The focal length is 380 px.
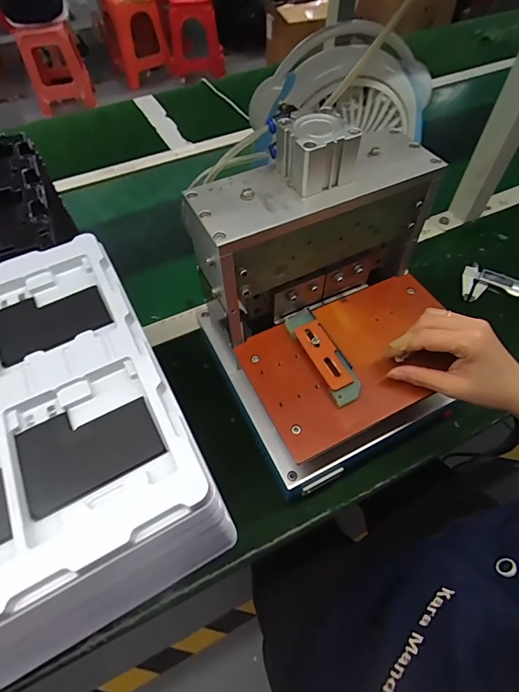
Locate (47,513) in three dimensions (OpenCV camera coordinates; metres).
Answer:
(-0.131, 0.104, 0.235)

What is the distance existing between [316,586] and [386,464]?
206 millimetres

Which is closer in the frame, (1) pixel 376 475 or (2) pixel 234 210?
(2) pixel 234 210

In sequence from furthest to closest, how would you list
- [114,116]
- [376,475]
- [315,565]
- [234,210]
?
1. [114,116]
2. [315,565]
3. [376,475]
4. [234,210]

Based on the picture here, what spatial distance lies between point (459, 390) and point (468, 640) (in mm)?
199

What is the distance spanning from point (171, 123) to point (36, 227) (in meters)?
0.614

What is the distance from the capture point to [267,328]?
16.13 inches

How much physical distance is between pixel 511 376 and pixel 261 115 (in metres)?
0.439

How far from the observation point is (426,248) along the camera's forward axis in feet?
2.104

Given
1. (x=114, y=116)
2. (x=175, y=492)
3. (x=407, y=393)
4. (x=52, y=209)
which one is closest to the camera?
(x=175, y=492)

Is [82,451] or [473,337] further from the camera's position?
[473,337]

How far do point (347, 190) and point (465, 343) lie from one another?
0.545ft

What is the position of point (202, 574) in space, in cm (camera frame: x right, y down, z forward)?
(-5.8, 23.0, 38.2)

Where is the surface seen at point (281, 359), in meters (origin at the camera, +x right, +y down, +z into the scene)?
(0.023, 0.014, 0.389)

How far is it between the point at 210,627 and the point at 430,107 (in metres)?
1.468

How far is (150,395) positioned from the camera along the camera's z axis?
27.2cm

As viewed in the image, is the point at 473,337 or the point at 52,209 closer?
the point at 473,337

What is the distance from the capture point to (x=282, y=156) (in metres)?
0.327

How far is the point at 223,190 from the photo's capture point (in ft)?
1.082

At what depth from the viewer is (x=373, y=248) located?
1.317ft

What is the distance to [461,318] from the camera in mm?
349

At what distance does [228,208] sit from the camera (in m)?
0.323

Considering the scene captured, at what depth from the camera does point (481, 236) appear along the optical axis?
0.659 metres
